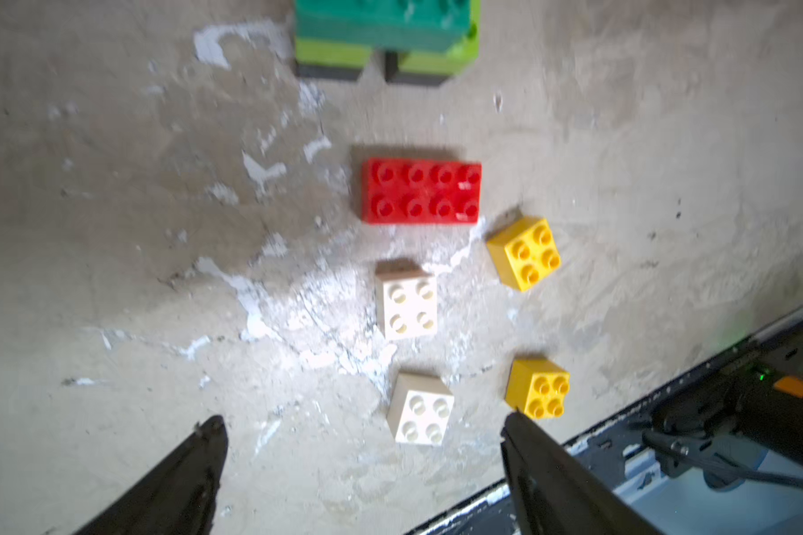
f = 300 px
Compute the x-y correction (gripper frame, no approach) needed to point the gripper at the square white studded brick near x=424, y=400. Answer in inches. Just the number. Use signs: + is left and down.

[-1.3, 2.5]

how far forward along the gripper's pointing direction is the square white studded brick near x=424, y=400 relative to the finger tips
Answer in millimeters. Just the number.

64

